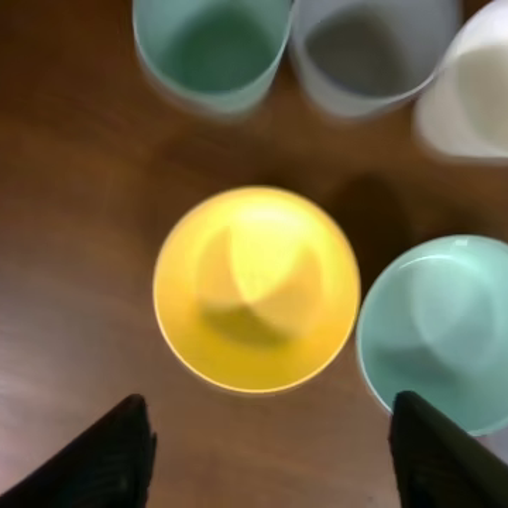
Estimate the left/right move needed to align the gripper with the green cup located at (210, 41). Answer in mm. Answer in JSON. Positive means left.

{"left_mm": 40}

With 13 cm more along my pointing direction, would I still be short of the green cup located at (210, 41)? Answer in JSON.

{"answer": true}

